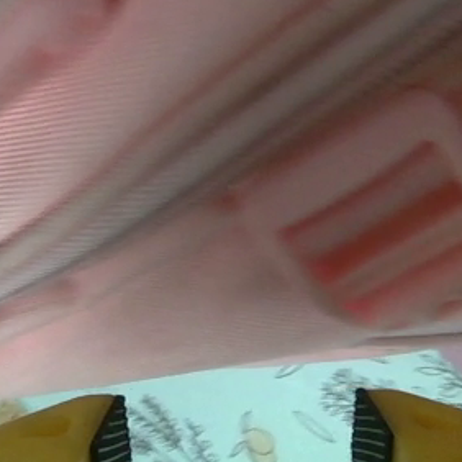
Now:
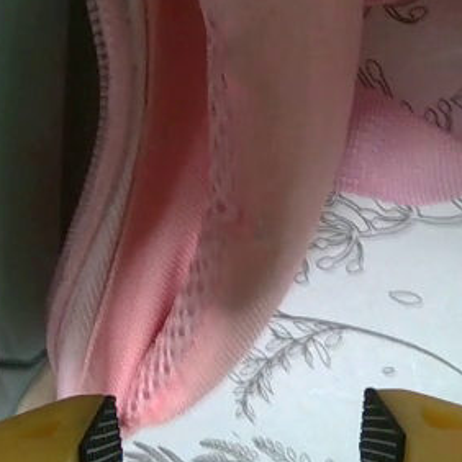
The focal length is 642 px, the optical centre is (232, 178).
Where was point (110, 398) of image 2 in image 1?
on the gripper
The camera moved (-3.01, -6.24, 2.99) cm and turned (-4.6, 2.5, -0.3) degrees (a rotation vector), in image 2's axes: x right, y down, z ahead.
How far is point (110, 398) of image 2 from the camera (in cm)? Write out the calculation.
Match in image 1: it moves with the camera, so can't triangulate
Depth ~ 8.8 cm
